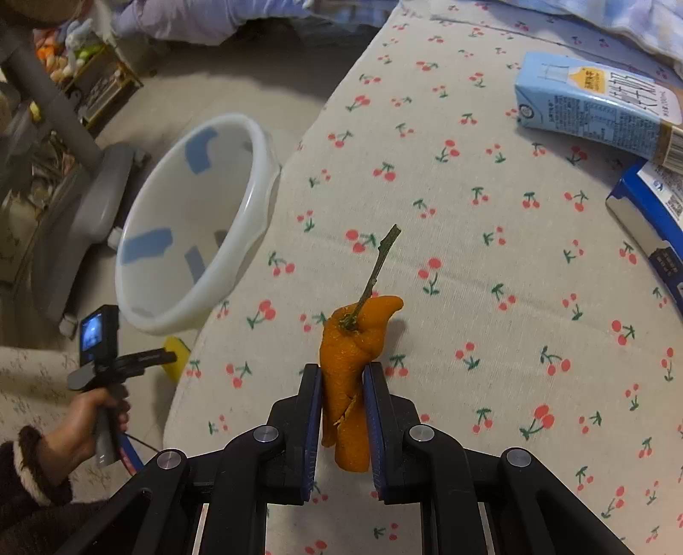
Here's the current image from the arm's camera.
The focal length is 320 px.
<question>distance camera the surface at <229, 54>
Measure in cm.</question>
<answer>85.4 cm.</answer>
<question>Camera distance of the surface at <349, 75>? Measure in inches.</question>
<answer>8.3 in.</answer>
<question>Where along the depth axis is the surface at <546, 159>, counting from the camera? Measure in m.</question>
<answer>0.152 m.</answer>
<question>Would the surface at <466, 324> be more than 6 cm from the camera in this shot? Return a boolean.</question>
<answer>True</answer>
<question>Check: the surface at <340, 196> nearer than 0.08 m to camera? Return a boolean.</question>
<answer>False</answer>
